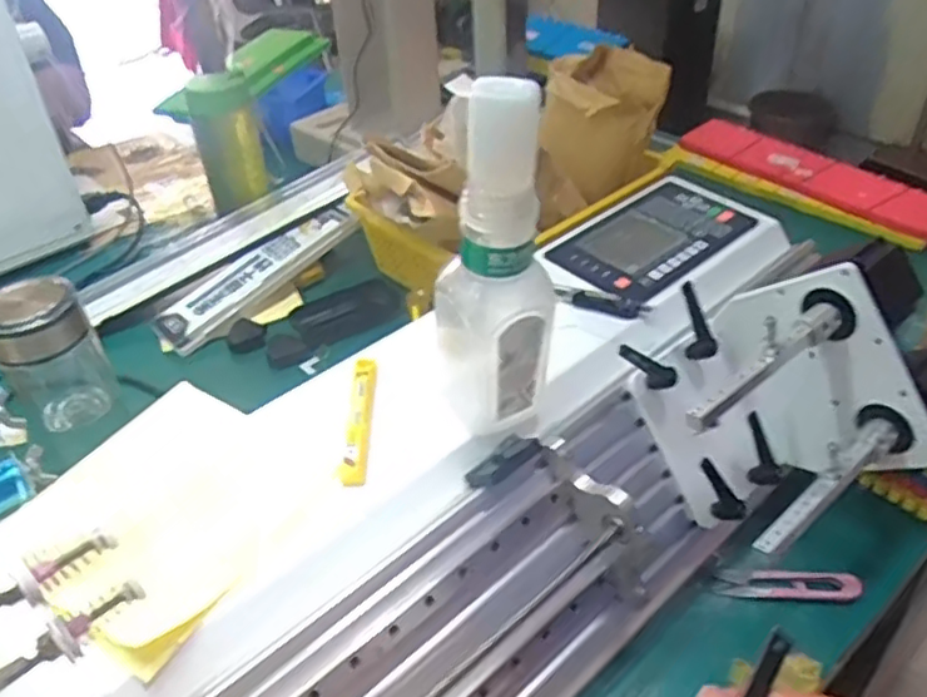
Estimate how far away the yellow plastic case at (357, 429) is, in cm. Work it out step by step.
Endpoints: (366, 358), (350, 486)
True span: about 8.1 cm
Span in the image = sqrt((366 - 350)^2 + (486 - 358)^2) = 129 px
Focal length: about 770 px
Distance from the camera = focal length * true span / span in the image = 770 * 8.1 / 129 = 48.3 cm
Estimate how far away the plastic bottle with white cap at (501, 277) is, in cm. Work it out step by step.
Endpoints: (479, 77), (503, 432)
True span: about 19.7 cm
Span in the image = sqrt((503 - 479)^2 + (432 - 77)^2) = 356 px
Distance from the camera = focal length * true span / span in the image = 770 * 19.7 / 356 = 42.6 cm
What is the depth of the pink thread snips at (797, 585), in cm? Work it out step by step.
Endpoints: (717, 583), (864, 588)
True span: about 10.2 cm
Span in the image = sqrt((864 - 717)^2 + (588 - 583)^2) = 147 px
Distance from the camera = focal length * true span / span in the image = 770 * 10.2 / 147 = 53.4 cm
